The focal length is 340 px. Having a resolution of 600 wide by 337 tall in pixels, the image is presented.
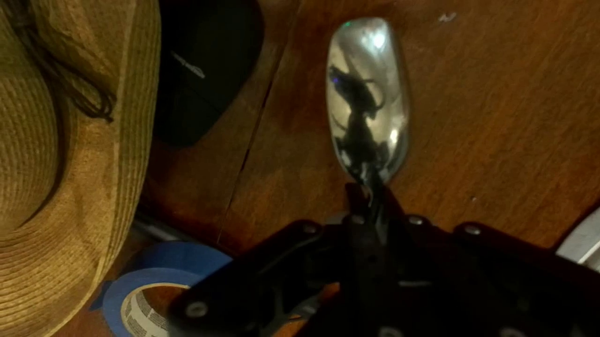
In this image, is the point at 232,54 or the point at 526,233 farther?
the point at 526,233

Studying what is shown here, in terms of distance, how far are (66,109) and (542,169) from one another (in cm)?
31.6

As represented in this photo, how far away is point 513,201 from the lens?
0.871 ft

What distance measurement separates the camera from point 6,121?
0.515 feet

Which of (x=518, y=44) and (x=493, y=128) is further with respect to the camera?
(x=493, y=128)

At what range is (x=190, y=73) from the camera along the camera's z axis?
19.6 cm

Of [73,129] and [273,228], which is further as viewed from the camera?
[273,228]

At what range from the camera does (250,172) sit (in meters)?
0.253

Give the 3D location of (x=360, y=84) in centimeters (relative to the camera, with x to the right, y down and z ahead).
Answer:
(2.4, -3.6, 14.3)

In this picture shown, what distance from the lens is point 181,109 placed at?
0.206m

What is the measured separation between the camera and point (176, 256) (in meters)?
0.233

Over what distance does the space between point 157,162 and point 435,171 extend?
20.3cm

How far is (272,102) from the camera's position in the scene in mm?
234

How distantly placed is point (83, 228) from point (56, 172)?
0.036 meters

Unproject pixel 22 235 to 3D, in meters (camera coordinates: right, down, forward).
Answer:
(-0.177, 0.041, 0.217)

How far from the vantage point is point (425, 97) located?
0.234 m

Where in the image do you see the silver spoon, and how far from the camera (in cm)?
(368, 94), 14.3 cm

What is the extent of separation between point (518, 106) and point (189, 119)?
221 mm
